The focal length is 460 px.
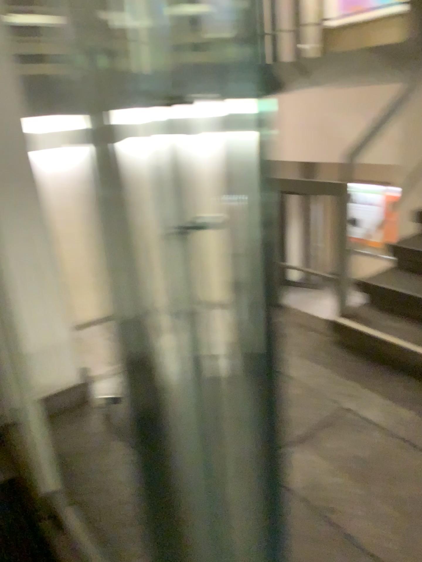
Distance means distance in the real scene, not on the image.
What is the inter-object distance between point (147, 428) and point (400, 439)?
1161 mm

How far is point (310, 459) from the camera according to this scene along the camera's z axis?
193 centimetres

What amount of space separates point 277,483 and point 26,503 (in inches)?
39.1

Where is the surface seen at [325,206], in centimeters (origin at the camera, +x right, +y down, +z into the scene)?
(70, -42, 281)

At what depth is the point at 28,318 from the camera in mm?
2291

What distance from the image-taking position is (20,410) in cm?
201

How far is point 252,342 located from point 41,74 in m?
1.83

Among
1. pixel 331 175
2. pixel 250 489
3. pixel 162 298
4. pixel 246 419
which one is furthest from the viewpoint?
pixel 331 175

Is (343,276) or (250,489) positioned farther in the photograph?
(343,276)

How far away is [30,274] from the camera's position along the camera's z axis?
7.48 ft

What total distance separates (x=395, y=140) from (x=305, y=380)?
1.40 metres

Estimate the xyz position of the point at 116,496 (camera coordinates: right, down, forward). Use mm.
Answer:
(-372, 880, 1838)

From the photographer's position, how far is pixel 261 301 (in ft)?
9.86

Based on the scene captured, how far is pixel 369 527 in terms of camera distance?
1602 mm

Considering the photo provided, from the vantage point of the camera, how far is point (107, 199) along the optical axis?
245 cm

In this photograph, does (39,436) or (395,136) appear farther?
(395,136)

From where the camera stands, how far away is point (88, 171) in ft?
7.79

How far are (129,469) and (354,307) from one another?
5.18 feet

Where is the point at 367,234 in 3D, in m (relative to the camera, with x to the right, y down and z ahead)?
(0.89, -0.23, 2.61)

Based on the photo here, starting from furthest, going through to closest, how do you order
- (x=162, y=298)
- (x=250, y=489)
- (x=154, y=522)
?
(x=250, y=489) > (x=154, y=522) > (x=162, y=298)

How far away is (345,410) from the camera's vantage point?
2.20 meters

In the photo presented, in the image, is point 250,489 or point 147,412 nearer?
point 250,489

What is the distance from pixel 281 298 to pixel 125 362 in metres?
1.21
